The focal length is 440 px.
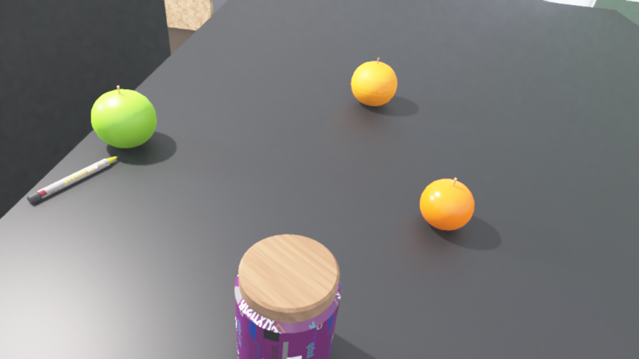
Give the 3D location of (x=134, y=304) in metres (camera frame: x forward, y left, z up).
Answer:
(0.396, 0.166, -0.113)

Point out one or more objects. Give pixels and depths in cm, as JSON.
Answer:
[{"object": "jar", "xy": [287, 299], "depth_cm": 29.1}, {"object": "pen", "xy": [70, 179], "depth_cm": 51.2}]

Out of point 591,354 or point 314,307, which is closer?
point 314,307

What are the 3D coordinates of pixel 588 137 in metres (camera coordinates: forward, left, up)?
(0.721, -0.439, 0.068)

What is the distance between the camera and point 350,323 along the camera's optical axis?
0.40 m

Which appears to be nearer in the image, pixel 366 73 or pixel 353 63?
pixel 366 73

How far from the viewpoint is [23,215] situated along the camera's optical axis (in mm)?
472

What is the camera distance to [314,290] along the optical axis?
0.978 feet

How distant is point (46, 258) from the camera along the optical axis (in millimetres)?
428

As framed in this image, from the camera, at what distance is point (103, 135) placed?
0.55 m

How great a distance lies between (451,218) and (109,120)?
0.42 meters

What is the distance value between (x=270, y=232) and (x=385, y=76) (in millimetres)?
346

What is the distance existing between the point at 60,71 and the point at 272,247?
3.322 ft

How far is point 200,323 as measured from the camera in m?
0.39

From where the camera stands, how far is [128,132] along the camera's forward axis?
1.792 ft

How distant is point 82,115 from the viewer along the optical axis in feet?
3.91

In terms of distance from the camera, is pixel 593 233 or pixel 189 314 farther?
pixel 593 233

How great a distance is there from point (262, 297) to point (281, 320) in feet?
0.06
